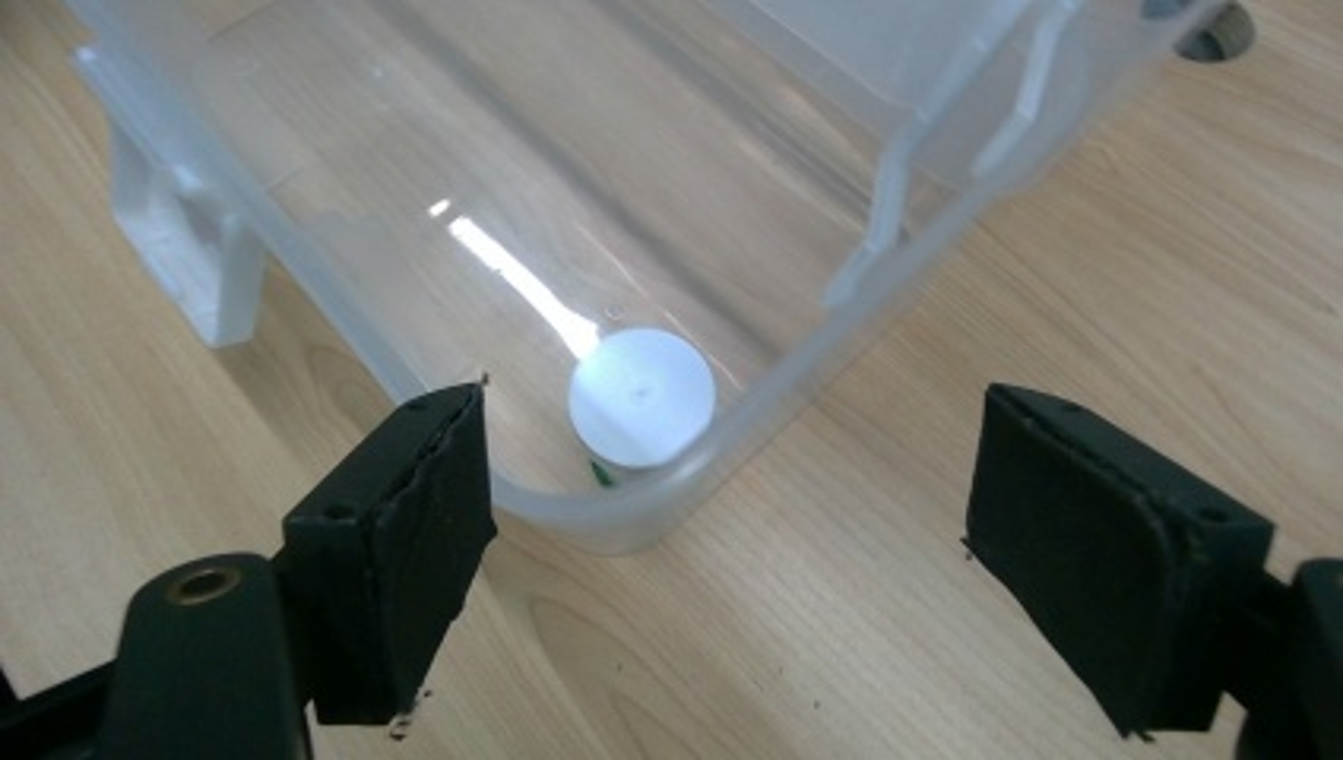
camera proximity the white cap seen at <641, 394> vs the box seen at <821, 270>: the white cap
